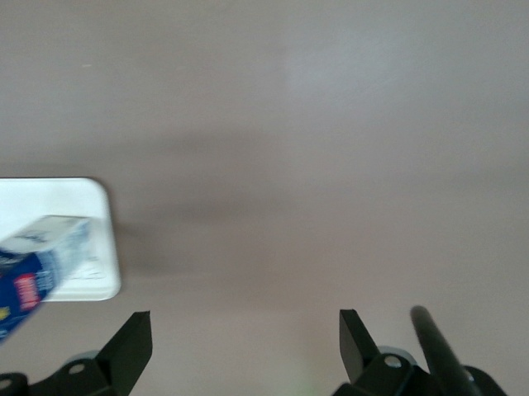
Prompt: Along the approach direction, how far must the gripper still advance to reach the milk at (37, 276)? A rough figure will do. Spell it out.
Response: twenty-four centimetres

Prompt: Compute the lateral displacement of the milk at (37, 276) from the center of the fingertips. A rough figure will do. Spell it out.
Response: left by twenty-eight centimetres

